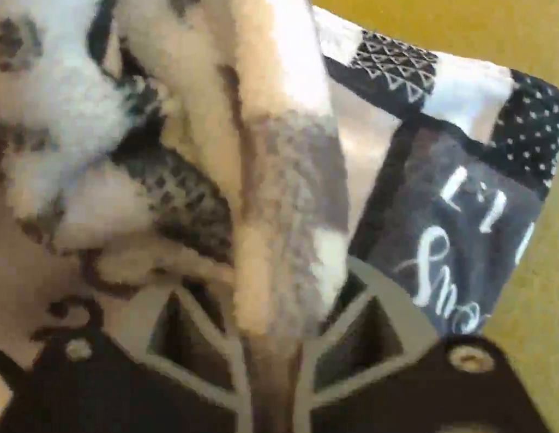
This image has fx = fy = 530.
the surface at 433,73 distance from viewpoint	12 inches
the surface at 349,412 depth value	3 inches
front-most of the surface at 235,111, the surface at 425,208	the surface at 235,111
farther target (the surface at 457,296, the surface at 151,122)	the surface at 457,296
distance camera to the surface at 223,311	4 inches
